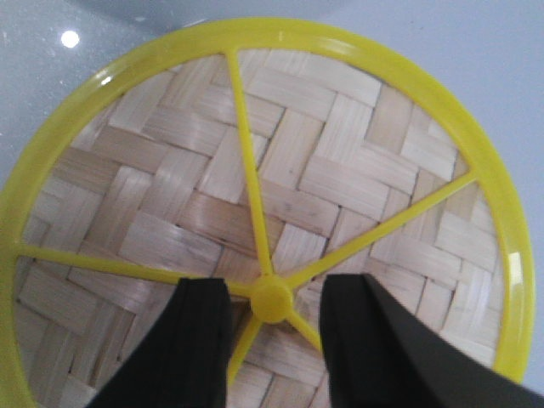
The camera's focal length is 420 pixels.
Where along the depth axis is the surface at (31, 321), counting from the camera in inches?
Answer:
6.1 inches
Please estimate how far the surface at (31, 321) lies from the surface at (339, 376). [inches]
Answer:
4.8 inches
Which is nearer to us in this shot, the surface at (202, 388) or the surface at (542, 274)?
Answer:
the surface at (202, 388)
Estimate the distance from the camera to the surface at (376, 178). [inches]
Answer:
6.3 inches
The surface at (339, 376) — depth in inches?
Answer:
3.5 inches
Tell me the distance from the camera to the surface at (379, 157). [inches]
Answer:
6.4 inches
Give me the range from the camera to the surface at (334, 140). [inches]
Answer:
6.4 inches
